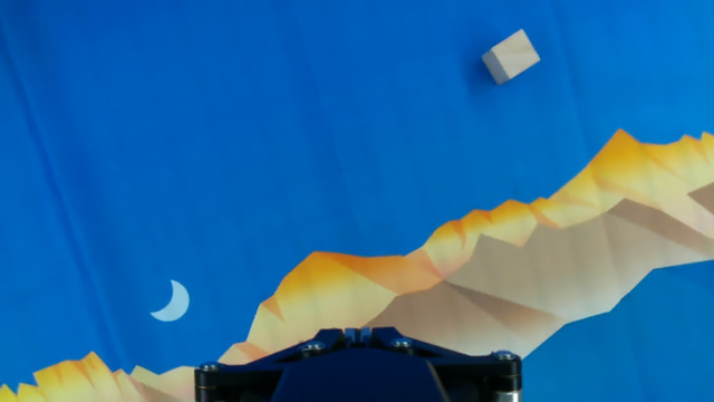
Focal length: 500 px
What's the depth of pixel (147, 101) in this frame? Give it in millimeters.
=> It's about 436 mm away.
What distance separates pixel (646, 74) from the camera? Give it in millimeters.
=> I'd say 457 mm.
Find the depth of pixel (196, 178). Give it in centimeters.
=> Around 44.0 cm.
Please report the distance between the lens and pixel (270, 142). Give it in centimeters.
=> Somewhere near 44.2 cm.
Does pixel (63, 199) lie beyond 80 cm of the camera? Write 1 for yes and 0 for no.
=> 0
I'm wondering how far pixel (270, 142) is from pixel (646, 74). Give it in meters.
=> About 0.343 m apart.
